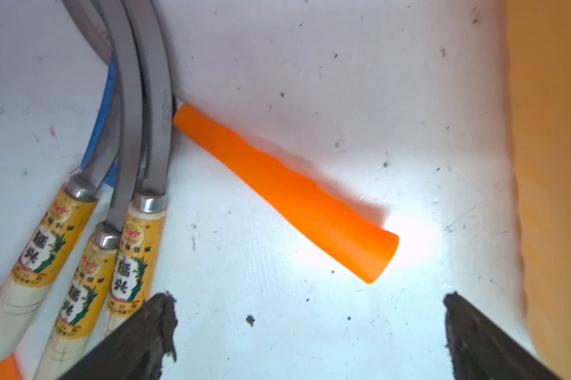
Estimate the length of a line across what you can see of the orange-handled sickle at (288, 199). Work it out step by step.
Physical size: about 14.1 cm
Edge pixels: (178, 128), (388, 263)
Size in pixels = sqrt((388 - 178)^2 + (263 - 128)^2) = 250 px
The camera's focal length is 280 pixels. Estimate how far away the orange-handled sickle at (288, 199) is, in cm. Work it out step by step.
Depth = focal length * physical size / size in pixels = 280 * 14.1 / 250 = 15.8 cm
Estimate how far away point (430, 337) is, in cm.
18.3
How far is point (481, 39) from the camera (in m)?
0.148
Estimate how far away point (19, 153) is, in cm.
17.8
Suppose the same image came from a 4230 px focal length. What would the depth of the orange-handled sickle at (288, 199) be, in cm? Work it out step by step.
Depth = focal length * physical size / size in pixels = 4230 * 14.1 / 250 = 238.6 cm
